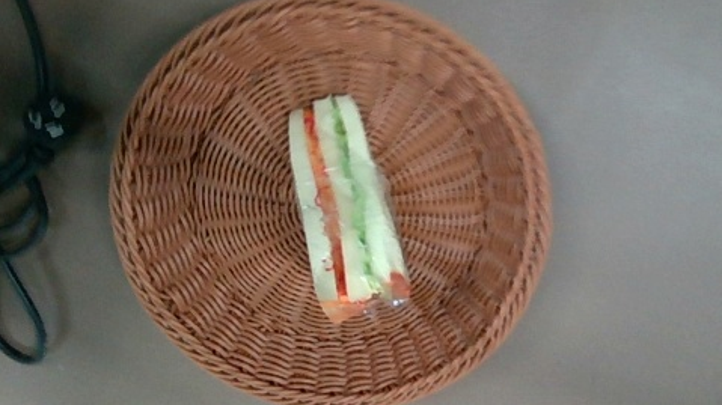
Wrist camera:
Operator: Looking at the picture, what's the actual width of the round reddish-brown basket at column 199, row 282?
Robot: 29.6 cm
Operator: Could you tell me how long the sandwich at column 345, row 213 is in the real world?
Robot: 14.5 cm
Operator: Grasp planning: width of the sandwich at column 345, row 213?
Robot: 5.8 cm
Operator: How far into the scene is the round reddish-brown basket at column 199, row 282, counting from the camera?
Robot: 42.3 cm
